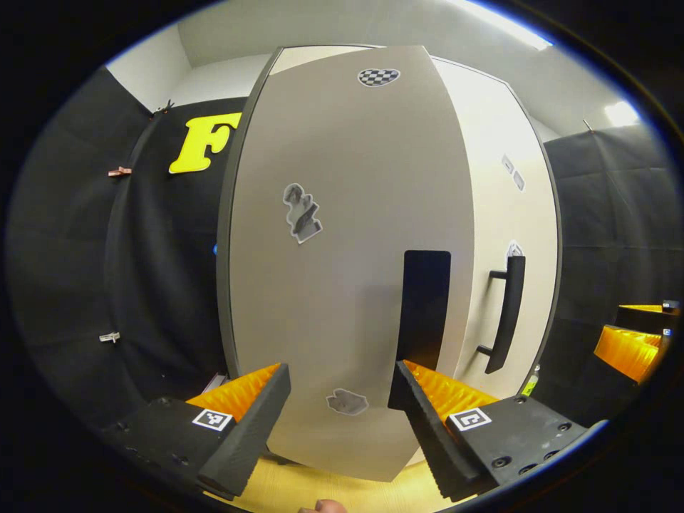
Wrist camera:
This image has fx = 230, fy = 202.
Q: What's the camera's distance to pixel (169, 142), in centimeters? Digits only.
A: 64.7
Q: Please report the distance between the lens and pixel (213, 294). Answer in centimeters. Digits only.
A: 74.0
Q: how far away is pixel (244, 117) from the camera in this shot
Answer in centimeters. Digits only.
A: 25.5
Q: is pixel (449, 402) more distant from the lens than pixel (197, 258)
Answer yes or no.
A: no
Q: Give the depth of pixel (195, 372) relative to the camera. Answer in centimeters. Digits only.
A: 70.4
